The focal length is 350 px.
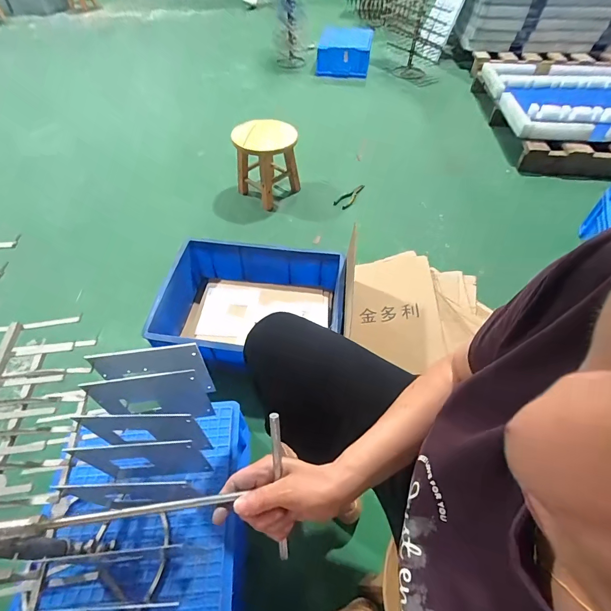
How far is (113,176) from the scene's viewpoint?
167.8 centimetres

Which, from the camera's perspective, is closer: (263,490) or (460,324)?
(263,490)

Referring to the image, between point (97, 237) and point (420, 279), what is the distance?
158.3cm

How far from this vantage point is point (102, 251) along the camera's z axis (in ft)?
5.811

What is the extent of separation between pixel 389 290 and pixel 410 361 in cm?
22.9

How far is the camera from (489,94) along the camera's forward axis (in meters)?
2.169

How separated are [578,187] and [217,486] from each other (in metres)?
1.977

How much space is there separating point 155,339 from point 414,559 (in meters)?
0.747

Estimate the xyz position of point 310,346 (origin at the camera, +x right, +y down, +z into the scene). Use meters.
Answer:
(0.008, 0.066, 0.555)

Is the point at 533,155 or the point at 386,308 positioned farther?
the point at 533,155

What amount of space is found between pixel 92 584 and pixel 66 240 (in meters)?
1.659

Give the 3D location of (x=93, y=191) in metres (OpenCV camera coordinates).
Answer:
(-1.016, -0.544, 1.663)

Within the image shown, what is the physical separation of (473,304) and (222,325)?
2.455 feet

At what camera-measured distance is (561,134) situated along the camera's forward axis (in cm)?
165.1

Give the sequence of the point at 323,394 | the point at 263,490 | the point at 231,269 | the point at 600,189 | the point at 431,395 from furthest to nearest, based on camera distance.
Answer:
the point at 600,189, the point at 231,269, the point at 323,394, the point at 431,395, the point at 263,490

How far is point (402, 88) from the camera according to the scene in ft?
8.101

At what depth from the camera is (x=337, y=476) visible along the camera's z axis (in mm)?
366

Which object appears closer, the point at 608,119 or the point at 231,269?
the point at 231,269

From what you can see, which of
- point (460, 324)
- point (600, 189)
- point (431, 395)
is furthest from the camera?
point (600, 189)

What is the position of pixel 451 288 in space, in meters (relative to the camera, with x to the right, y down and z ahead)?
(0.444, -0.051, 1.056)

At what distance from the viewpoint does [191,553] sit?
0.599 metres

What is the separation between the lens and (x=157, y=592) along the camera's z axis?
0.564 metres

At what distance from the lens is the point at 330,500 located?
0.356 metres
